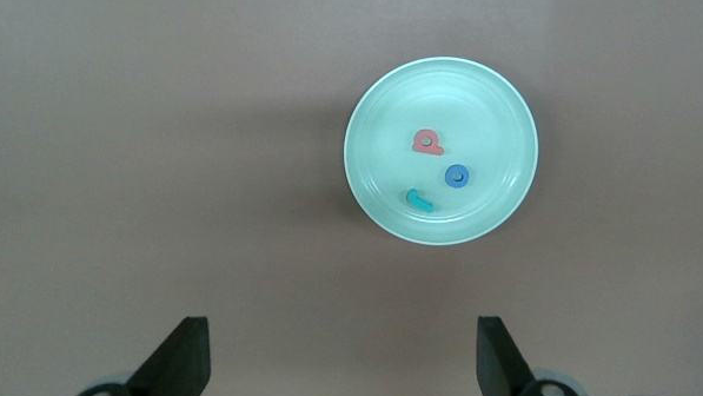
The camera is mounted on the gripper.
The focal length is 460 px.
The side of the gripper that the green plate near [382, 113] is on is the right.
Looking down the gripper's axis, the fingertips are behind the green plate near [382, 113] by 31.8 cm.
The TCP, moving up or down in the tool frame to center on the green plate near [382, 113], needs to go 7.6 cm up.
